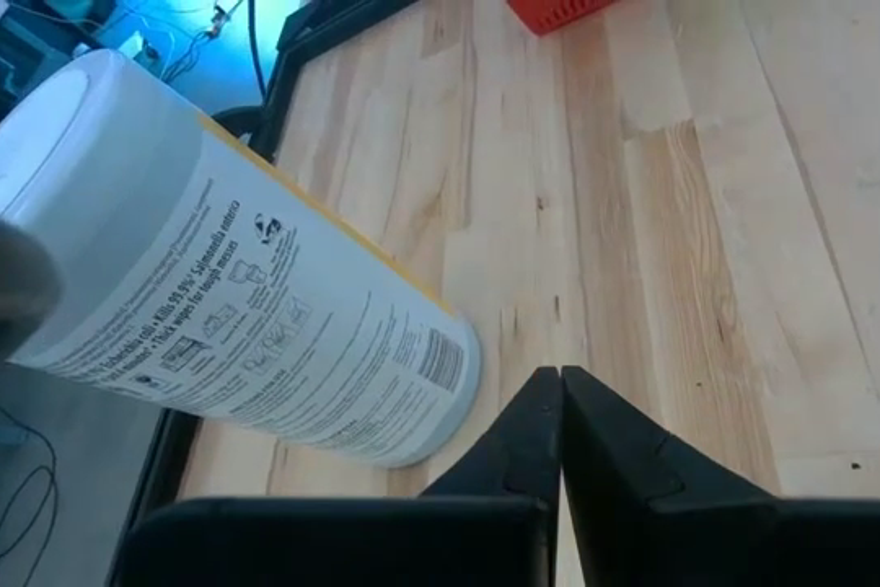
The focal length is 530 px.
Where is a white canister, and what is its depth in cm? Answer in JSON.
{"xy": [237, 294], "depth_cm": 17.5}
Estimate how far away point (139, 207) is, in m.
0.149
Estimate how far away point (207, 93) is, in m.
3.123
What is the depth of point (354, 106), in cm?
51.6
